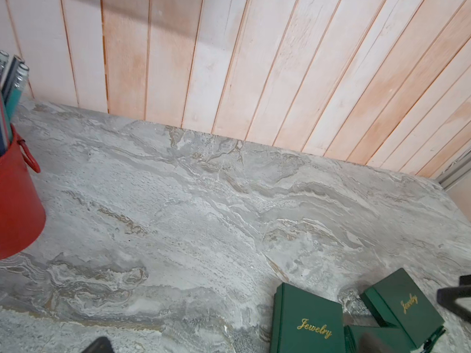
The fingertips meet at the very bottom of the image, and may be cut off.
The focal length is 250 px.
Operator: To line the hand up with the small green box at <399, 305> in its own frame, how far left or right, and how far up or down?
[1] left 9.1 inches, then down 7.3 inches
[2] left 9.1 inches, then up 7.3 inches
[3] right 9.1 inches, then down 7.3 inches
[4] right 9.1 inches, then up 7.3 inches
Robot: 3
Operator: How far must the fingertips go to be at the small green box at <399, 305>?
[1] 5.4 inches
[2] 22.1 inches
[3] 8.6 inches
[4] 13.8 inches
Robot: 4
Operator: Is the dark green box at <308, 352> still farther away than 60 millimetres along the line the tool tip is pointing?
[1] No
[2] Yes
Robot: 2
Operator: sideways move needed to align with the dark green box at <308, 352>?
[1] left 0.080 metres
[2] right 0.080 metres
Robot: 2
